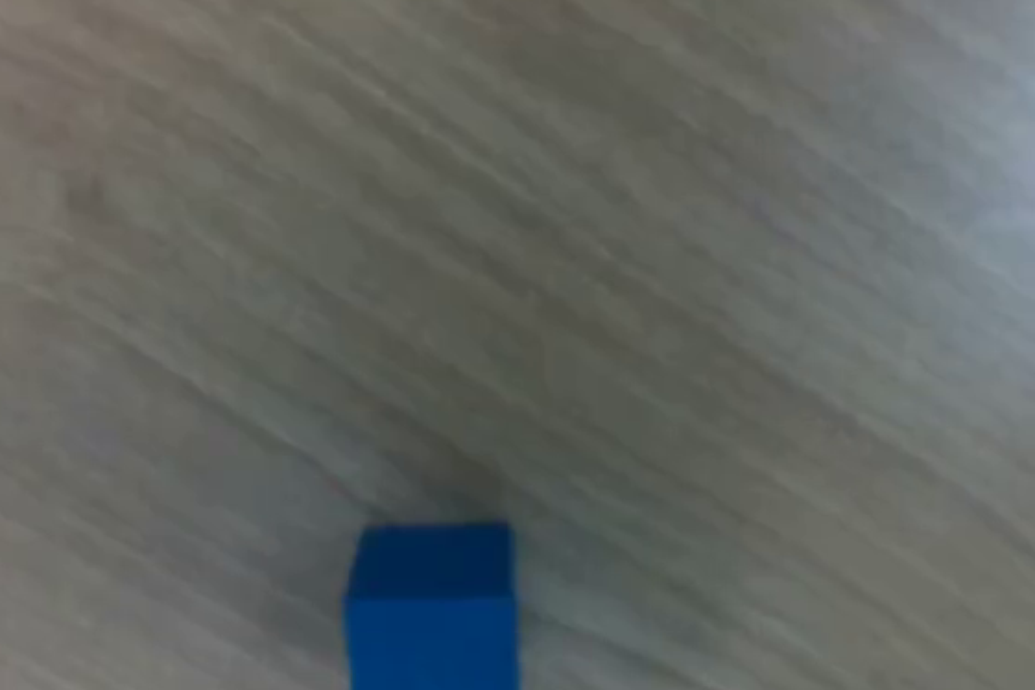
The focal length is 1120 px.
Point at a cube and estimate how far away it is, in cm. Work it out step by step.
Location: (430, 593)
Edges: (347, 638), (515, 634)
Size in the image = √((515 - 347)² + (638 - 634)²) = 168 px
True size ≈ 2.5 cm
Depth = focal length × true size / size in the image = 1120 × 2.5 / 168 = 16.7 cm
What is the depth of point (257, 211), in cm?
17.3
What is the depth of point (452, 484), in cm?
18.6
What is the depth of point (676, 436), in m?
0.18
